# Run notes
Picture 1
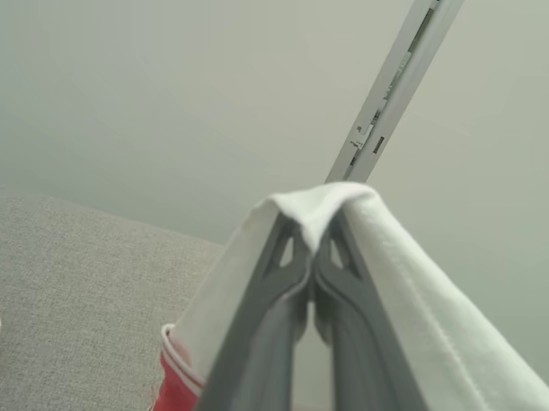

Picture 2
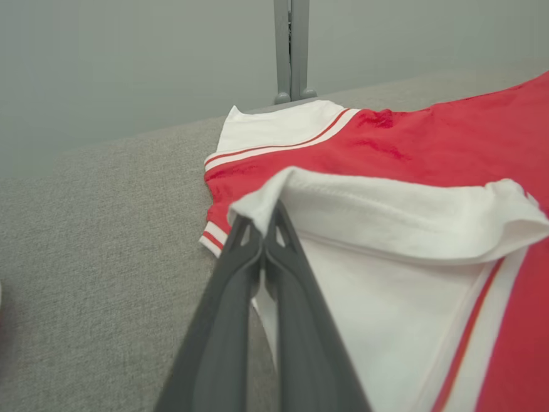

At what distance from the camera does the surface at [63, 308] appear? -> Close to 6.5 inches.
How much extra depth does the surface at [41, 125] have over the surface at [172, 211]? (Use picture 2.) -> Approximately 14.4 inches.
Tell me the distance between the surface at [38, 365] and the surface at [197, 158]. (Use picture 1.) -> Roughly 21.8 inches.
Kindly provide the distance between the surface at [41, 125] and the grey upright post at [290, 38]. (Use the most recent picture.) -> Roughly 21.8 inches in a straight line.
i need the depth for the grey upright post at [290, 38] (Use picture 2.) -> I'd estimate 25.5 inches.
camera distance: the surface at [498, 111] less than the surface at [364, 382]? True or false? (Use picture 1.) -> False
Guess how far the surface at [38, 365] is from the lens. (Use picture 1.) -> I'd say 11.3 inches.
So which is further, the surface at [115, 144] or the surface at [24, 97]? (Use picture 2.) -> The surface at [24, 97].
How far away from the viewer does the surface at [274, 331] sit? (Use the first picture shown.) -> Around 2.8 inches.
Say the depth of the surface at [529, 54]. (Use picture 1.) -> 30.1 inches.
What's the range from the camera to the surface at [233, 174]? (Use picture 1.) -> Roughly 32.6 inches.
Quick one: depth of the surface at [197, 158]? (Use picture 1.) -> Close to 31.8 inches.
